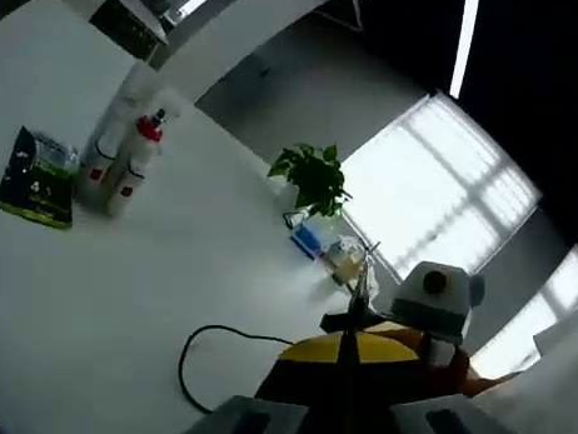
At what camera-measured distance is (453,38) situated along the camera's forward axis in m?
1.821

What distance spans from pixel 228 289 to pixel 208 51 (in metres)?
2.654

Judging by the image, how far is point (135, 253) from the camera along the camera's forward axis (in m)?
0.318

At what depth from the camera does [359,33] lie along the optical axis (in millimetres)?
2799

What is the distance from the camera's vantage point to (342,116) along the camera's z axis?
105.42 inches

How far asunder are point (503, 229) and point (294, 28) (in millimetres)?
3737

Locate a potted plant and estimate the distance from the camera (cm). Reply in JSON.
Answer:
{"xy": [310, 175], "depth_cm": 117.5}

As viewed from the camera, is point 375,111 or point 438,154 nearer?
point 438,154

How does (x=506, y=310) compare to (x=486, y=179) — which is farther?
(x=486, y=179)

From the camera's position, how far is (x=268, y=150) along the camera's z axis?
2.894 m

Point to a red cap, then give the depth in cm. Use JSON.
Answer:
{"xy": [149, 129], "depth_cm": 29.5}

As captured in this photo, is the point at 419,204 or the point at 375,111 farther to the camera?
the point at 375,111

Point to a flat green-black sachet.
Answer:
[35,178]

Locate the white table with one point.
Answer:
(120, 284)

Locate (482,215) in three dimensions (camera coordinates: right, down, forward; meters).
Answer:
(1.850, -0.004, 2.064)

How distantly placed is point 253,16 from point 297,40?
3.702 feet

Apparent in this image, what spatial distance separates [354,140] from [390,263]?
4.250ft

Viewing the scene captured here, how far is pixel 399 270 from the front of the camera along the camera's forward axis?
2.282m

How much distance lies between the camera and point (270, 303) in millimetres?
529

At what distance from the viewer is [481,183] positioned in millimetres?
2111

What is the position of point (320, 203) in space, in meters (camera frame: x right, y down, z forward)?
(0.144, -0.062, 1.192)

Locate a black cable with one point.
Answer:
(180, 365)
